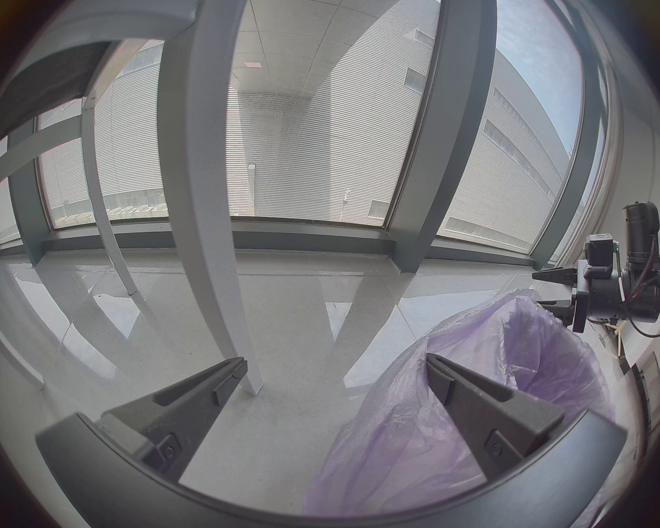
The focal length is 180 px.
**Could you estimate how far the spot at pixel [228, 275] is from the camera, in centimeters?**
10.3

**What depth would a depth sensor at the camera report for the spot at pixel [379, 216], in centimeters?**
60.6

**Which is at less depth: the spot at pixel [292, 351] or the spot at pixel [261, 433]?**
spot at pixel [261, 433]

**How far back from the lens is the spot at pixel [429, 201], in centimeters?**
43.3

**Who's farther from the camera here, the spot at pixel [329, 304] or the spot at pixel [376, 357]?**
spot at pixel [329, 304]

**How far apart are the spot at pixel [329, 304] and the spot at pixel [429, 201] in real space, point to point, in centimeters?**
36.3

